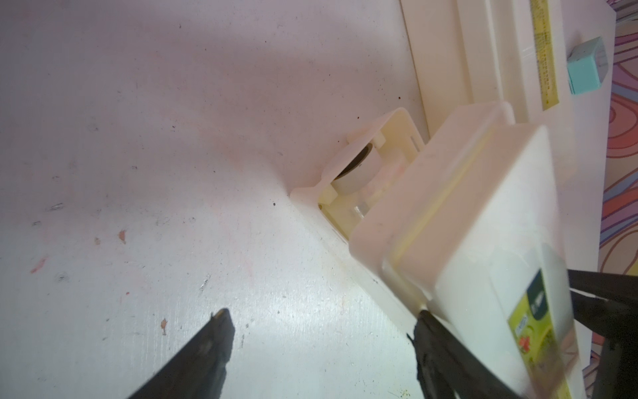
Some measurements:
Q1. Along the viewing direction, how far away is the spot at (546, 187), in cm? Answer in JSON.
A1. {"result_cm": 9.9}

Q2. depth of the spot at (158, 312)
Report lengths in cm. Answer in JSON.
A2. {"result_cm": 14.9}

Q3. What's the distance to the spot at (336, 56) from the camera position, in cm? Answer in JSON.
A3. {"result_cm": 19.6}

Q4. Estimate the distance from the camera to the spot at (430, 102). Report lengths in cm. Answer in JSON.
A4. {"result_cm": 23.0}

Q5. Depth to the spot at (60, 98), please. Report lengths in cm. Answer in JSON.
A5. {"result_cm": 12.6}

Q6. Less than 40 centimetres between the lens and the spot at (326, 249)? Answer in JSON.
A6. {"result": true}

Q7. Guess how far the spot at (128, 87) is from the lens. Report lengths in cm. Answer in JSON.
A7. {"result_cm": 13.8}

